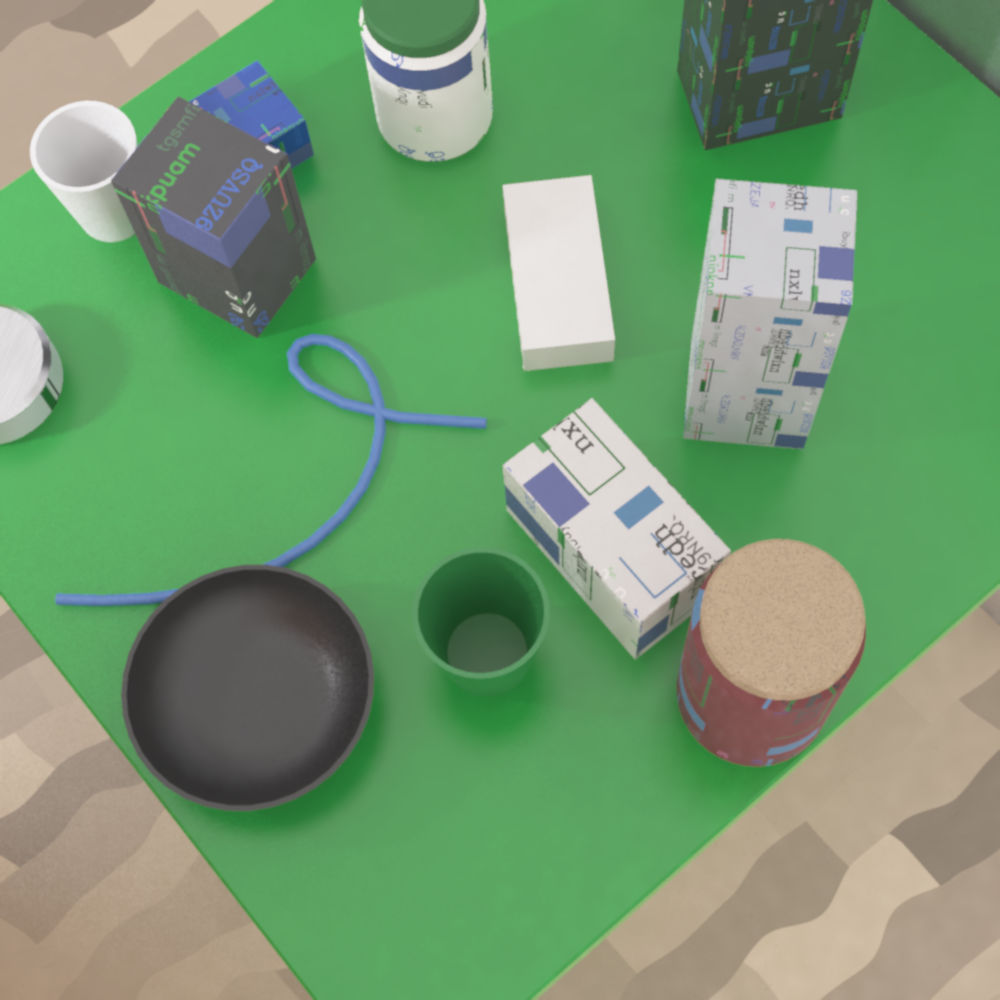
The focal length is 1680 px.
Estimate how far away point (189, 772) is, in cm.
95.1
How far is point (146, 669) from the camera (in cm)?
96.5
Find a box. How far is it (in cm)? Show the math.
Pixel: (769, 311)
Edge pixels: (697, 307), (845, 321)
Apparent size = √((845 − 697)² + (321 − 307)²) = 149 px
Real size ≈ 7.7 cm
Distance from the camera = focal length × real size ÷ apparent size = 1680 × 7.7 ÷ 149 = 86.8 cm
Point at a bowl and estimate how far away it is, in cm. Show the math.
Pixel: (247, 687)
Edge pixels: (122, 687), (373, 687)
Apparent size = 373 − 122 = 251 px
Real size ≈ 14.2 cm
Distance from the camera = focal length × real size ÷ apparent size = 1680 × 14.2 ÷ 251 = 95.0 cm
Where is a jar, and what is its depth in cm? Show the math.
Pixel: (769, 651)
Edge pixels: (693, 608), (840, 695)
Apparent size = √((840 − 693)² + (695 − 608)²) = 171 px
Real size ≈ 8.4 cm
Distance from the camera = focal length × real size ÷ apparent size = 1680 × 8.4 ÷ 171 = 82.5 cm
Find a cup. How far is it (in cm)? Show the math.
Pixel: (86, 160)
Edge pixels: (81, 225), (84, 101)
Apparent size = √((84 − 81)² + (225 − 101)²) = 124 px
Real size ≈ 7.7 cm
Distance from the camera = focal length × real size ÷ apparent size = 1680 × 7.7 ÷ 124 = 104.3 cm
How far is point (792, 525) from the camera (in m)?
1.008
